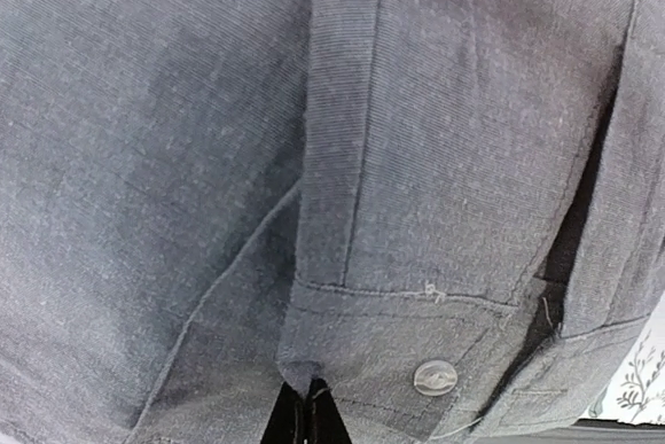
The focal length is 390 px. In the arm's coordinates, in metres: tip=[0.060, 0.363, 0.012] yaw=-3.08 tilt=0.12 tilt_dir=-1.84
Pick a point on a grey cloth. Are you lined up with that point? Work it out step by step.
Grey cloth: pixel (245, 156)
Where the gripper would land: (305, 394)
Error right in the picture ≈ -0.009 m
Error up in the picture ≈ 0.064 m
Picture right, in the arm's axes = (cos(yaw), sin(yaw)) = (cos(-3.08), sin(-3.08)) = (-0.998, -0.062)
Picture up, in the arm's axes = (-sin(yaw), cos(yaw)) = (0.062, -0.998)
Move = error right * picture right + error up * picture up = -0.009 * (-0.998, -0.062) + 0.064 * (0.062, -0.998) = (0.013, -0.063) m
Target = tip + move = (0.060, 0.363) + (0.013, -0.063) = (0.073, 0.300) m
Length of the move = sqrt(0.013^2 + (-0.063)^2) = 0.064 m
Lined up (within 0.02 m)? 0.064 >= 0.02, so no
